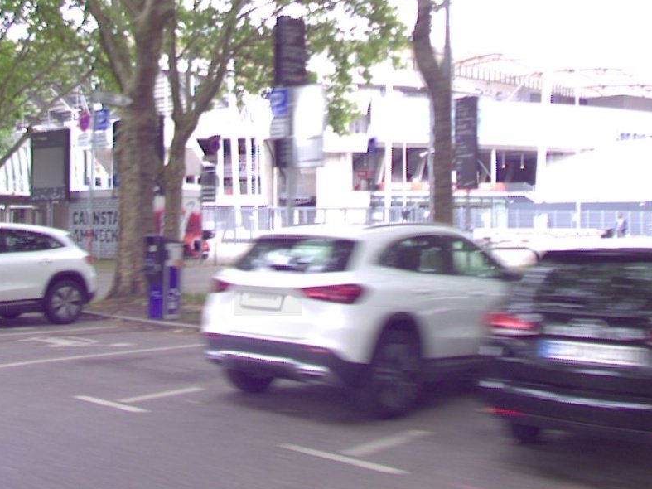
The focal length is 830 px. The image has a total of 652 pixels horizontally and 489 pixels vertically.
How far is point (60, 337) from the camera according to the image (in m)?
11.6

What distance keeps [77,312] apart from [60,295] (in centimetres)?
43

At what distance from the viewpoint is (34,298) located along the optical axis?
12.8 m

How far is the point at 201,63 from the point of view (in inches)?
1292

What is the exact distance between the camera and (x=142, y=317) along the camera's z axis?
554 inches

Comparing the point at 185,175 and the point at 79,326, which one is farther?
the point at 185,175

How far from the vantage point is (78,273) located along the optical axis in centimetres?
1349

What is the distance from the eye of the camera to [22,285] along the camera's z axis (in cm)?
1262

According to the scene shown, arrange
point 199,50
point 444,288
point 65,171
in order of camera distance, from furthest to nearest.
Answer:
point 65,171, point 199,50, point 444,288

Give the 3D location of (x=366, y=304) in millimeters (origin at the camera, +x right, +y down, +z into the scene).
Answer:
(310, 451, 6488)

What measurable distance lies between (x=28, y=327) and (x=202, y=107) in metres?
14.6

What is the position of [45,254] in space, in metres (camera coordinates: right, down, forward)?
(-4.48, 0.16, 13.05)

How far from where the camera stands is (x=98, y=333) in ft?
39.9

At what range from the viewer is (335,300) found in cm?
645

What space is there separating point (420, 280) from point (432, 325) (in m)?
0.39

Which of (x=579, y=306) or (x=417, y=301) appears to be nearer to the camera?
(x=579, y=306)

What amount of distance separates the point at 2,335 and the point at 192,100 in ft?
61.0

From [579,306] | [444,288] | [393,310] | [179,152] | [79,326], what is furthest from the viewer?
[179,152]

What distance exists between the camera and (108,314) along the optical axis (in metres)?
14.6

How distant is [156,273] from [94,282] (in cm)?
107

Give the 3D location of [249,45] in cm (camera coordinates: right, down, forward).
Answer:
(-262, -660, 2787)

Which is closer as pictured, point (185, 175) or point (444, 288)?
point (444, 288)

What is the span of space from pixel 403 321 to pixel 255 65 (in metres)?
25.8
